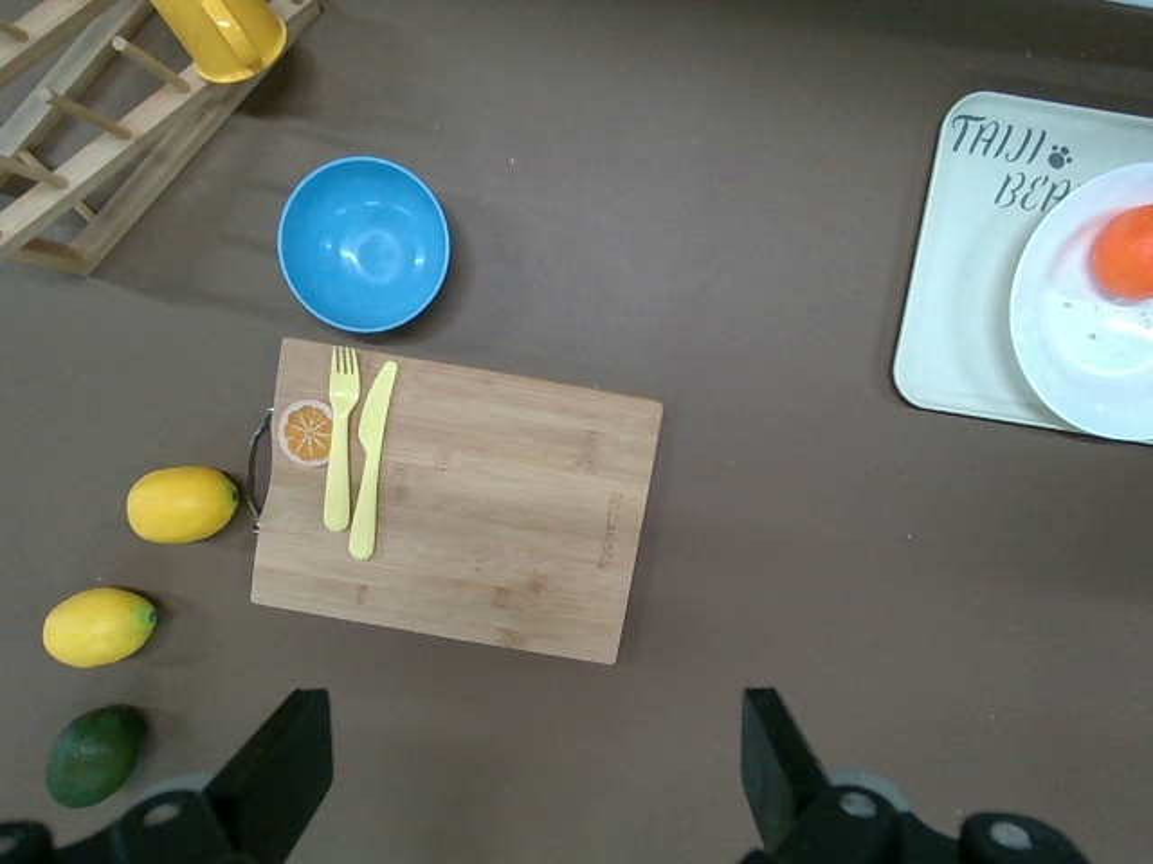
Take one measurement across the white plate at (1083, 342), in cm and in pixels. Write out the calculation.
Real span ~ 20.6 cm
Opposite edges: (1081, 186), (1081, 429)
Span in pixels = 429 - 186 = 243 px
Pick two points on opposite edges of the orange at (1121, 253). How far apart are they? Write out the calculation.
Real span ~ 6.8 cm
Opposite edges: (1121, 213), (1121, 297)
Span in pixels = 297 - 213 = 84 px
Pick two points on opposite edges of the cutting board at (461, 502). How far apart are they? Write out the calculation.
Real span ~ 32.5 cm
Opposite edges: (270, 469), (639, 534)
Span in pixels = sqrt((639 - 270)**2 + (534 - 469)**2) = 375 px
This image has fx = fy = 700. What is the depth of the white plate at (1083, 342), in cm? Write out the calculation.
Distance = focal length * real span / span in pixels = 700 * 20.6 / 243 = 59.3 cm
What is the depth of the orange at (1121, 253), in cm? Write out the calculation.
Distance = focal length * real span / span in pixels = 700 * 6.8 / 84 = 56.7 cm
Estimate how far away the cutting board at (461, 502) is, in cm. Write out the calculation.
Distance = focal length * real span / span in pixels = 700 * 32.5 / 375 = 60.7 cm
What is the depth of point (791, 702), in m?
0.63
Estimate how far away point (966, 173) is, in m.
0.59
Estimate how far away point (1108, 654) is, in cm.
62.6
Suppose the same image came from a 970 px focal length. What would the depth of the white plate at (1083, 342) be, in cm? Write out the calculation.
Distance = focal length * real span / span in pixels = 970 * 20.6 / 243 = 82.2 cm
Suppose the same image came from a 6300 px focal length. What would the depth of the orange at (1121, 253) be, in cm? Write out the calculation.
Distance = focal length * real span / span in pixels = 6300 * 6.8 / 84 = 510.0 cm
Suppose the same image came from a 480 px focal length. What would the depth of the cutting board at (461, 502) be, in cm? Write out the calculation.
Distance = focal length * real span / span in pixels = 480 * 32.5 / 375 = 41.6 cm
